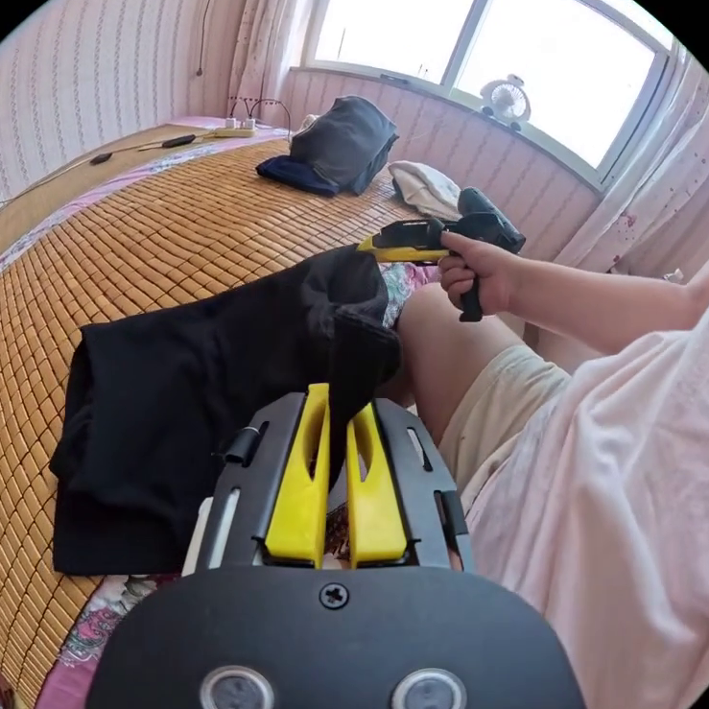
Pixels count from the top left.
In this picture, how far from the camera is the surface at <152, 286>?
15.4 inches
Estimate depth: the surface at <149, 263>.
16.6 inches
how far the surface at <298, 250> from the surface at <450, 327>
13.1 inches
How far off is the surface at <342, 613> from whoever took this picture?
1.5 inches
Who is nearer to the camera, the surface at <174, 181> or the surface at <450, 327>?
the surface at <450, 327>
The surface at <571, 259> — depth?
46.5 inches
